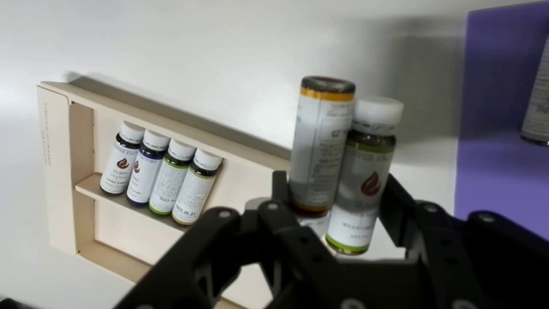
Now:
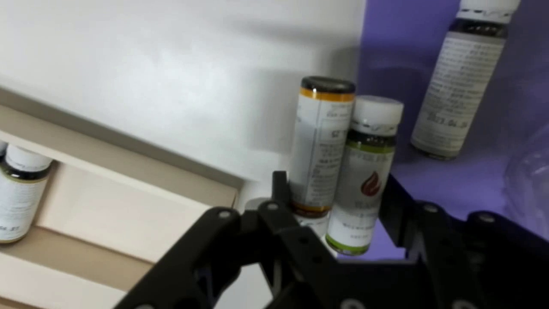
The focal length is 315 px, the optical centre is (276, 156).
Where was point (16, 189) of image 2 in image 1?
[198, 183]
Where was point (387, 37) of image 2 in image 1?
[489, 46]
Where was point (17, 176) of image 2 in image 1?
[200, 173]
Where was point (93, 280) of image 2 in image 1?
hidden
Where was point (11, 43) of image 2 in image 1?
[201, 82]
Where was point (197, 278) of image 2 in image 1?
on the gripper
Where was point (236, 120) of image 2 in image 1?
hidden
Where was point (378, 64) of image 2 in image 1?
[482, 69]
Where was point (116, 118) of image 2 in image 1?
[265, 130]
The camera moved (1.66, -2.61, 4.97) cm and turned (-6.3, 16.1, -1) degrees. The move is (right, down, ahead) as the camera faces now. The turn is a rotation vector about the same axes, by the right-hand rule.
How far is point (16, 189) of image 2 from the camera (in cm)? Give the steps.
Match in image 1: (198, 183)
Lens distortion: small
With the camera's turn undone = (198, 183) rotated by (6.3, -16.1, 1) degrees = (94, 147)
Disparity in x = 94 - 16 = 78 px
Pixels from centre = 94 - 276 = -182 px
Depth = (focal length * move right - pixels from centre * move ahead) / disparity = (315 * 1.66 - (-182) * 4.97) / 78 = (522.9 - (-904.54)) / 78 = 1427.44 / 78 = 18.3 cm
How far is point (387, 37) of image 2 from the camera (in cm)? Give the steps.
Match in image 1: (489, 46)
Lens distortion: small
With the camera's turn undone = (489, 46) rotated by (6.3, -16.1, 1) degrees = (386, 26)
Disparity in y = 26 - 37 = -11 px
Pixels from centre = 26 - 156 = -130 px
Depth = (focal length * move down - pixels from centre * move ahead) / disparity = (315 * (-2.61) - (-130) * 4.97) / (-11) = (-822.15 - (-646.1)) / (-11) = -176.05 / (-11) = 16.0 cm
